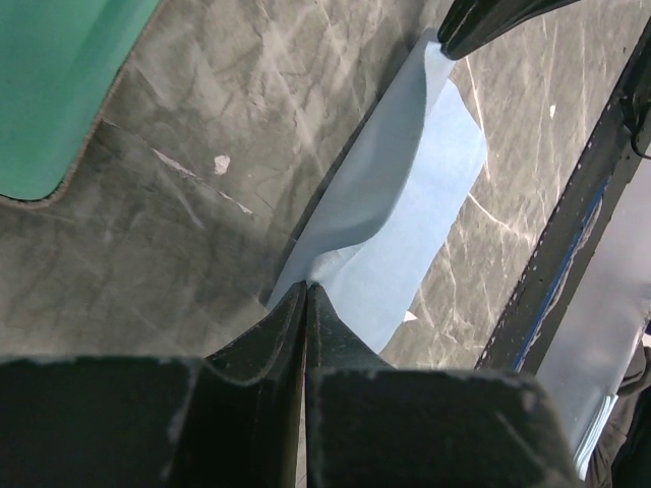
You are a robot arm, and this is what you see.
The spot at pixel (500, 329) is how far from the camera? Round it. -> Maybe 12 in.
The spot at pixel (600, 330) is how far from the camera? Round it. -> Maybe 20 in.
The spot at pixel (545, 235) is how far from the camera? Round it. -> Maybe 13 in.
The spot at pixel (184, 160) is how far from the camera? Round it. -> Maybe 5 in.
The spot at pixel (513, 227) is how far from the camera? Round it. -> Maybe 11 in.
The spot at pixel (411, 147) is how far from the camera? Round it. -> Maybe 6 in.
